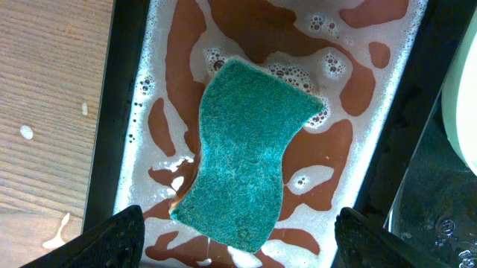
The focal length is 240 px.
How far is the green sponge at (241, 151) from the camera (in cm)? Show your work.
True span ≈ 11.5 cm
Opposite edges: (205, 235), (275, 76)
Span in the image = √((275 - 205)² + (235 - 76)²) = 174 px
Distance = focal length × true span / span in the image = 240 × 11.5 / 174 = 15.9 cm
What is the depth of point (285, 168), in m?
0.181
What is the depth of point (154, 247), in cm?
19.2
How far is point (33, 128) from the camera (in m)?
0.179
